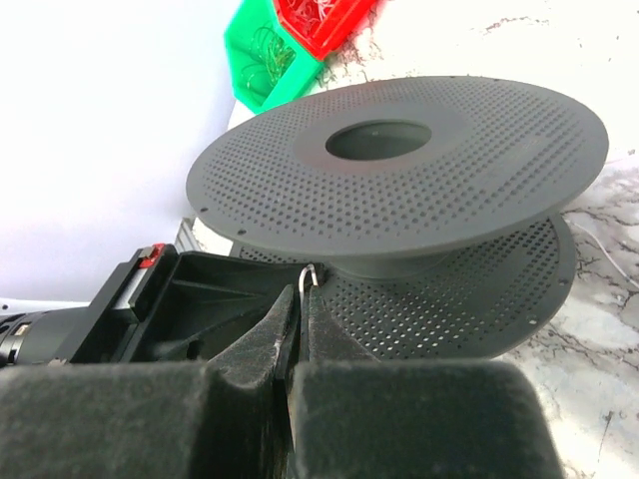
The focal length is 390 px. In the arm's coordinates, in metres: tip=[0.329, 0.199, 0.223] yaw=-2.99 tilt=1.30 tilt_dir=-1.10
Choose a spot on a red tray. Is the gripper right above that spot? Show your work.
Red tray: at (320, 34)
Going straight down, the gripper lands at: (403, 305)
Error right in the picture ≈ -0.169 m
Error up in the picture ≈ 0.352 m
Picture right, in the arm's axes = (cos(yaw), sin(yaw)) = (cos(-2.99), sin(-2.99)) = (-0.989, -0.151)
Picture up, in the arm's axes = (-sin(yaw), cos(yaw)) = (0.151, -0.989)
Move = error right × picture right + error up × picture up = -0.169 × (-0.989, -0.151) + 0.352 × (0.151, -0.989) = (0.220, -0.323) m
Target = tip + move = (0.329, 0.199) + (0.220, -0.323) = (0.549, -0.124) m
Distance to move = √(0.220² + (-0.323)²) = 0.391 m
Lined up (within 0.02 m)? 0.391 ≥ 0.02, so no
